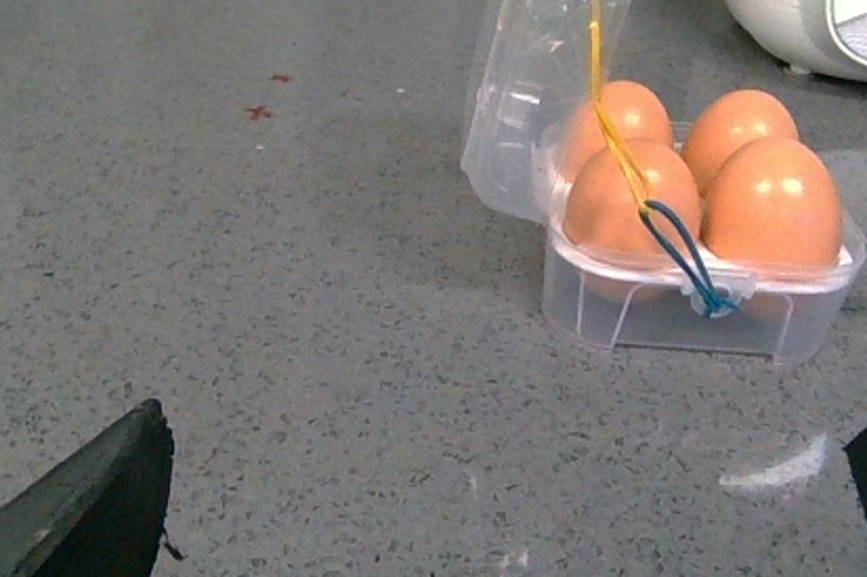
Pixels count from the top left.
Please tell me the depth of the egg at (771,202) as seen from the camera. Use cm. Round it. About 25 cm from the camera.
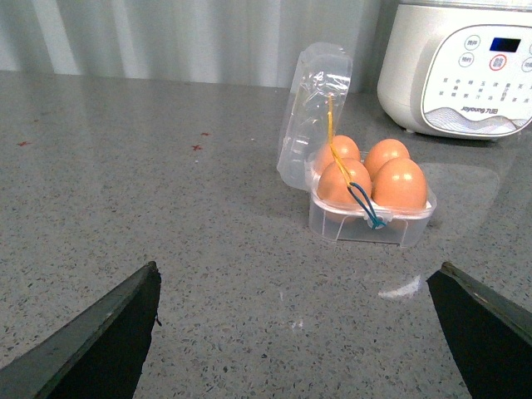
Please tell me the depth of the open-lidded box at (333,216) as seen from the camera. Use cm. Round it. About 26 cm from the camera.
